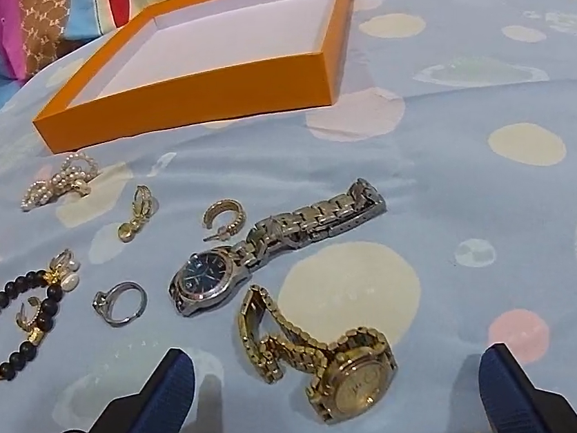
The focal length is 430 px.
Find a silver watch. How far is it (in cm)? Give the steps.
Location: (214, 273)
Endpoints: (171, 296), (378, 192)
Size in pixels = sqrt((378 - 171)**2 + (296 - 192)**2) = 232 px
Physical size ~ 8.7 cm
Distance = focal length * physical size / size in pixels = 430 * 8.7 / 232 = 16.1 cm
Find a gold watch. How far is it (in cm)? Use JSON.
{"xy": [353, 372], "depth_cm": 10.8}
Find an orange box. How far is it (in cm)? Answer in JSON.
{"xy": [237, 48], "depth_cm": 29.4}
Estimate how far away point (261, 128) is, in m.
0.211
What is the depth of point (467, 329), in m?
0.125
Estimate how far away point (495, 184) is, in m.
0.160
